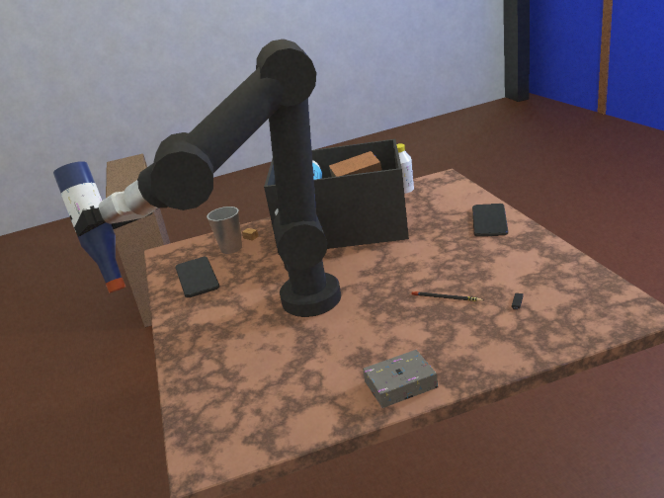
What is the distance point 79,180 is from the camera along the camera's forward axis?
107.8 centimetres

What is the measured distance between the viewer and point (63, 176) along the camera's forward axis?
1.07m

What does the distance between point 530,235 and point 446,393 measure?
52.5 cm

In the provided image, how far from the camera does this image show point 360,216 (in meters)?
1.39

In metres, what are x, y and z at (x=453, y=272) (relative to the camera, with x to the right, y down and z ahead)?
(0.244, 0.047, 1.264)

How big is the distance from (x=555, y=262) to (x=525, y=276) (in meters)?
0.08

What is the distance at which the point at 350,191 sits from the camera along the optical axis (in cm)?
136.0

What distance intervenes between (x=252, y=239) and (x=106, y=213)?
21.48 inches

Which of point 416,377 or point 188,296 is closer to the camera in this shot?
point 416,377

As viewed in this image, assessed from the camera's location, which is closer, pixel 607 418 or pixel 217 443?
pixel 217 443

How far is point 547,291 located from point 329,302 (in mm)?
404

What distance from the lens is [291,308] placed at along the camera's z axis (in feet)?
3.92

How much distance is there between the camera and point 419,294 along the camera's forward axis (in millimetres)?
1203

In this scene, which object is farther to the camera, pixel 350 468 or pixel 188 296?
pixel 350 468

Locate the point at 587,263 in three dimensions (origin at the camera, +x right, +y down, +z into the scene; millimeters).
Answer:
(496, 28, 1221)

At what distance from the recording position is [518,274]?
4.012 ft

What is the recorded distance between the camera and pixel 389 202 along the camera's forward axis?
137.1 cm

